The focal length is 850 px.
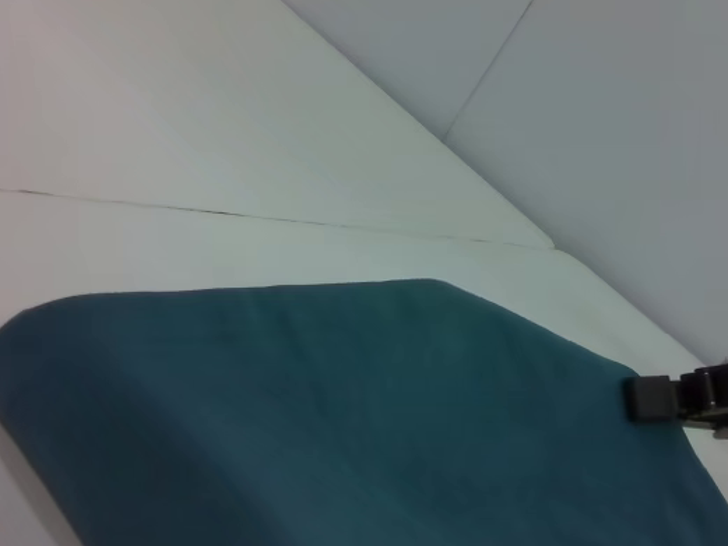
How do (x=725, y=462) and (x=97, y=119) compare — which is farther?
(x=725, y=462)

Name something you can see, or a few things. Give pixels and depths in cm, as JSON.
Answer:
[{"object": "blue shirt", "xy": [364, 448], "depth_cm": 29.6}]

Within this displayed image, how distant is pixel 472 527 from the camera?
0.300 m

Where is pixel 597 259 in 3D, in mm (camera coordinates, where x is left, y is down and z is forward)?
(-228, -14, 829)

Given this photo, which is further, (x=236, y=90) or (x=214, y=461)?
(x=236, y=90)

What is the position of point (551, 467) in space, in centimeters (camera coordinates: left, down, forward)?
(-8.0, 8.3, 36.4)

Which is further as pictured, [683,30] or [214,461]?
[683,30]

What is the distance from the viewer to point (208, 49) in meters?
0.728

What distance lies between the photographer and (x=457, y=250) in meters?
0.654

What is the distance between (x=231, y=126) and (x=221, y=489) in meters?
0.409

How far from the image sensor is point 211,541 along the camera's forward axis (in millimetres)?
223

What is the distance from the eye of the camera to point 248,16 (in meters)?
0.902

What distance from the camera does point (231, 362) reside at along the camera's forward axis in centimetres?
28.7

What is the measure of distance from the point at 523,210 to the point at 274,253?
0.460 m

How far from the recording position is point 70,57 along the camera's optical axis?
54.3 cm

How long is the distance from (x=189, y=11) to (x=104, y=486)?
63.5 cm

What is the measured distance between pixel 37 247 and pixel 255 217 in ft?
0.532

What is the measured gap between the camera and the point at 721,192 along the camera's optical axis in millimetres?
761
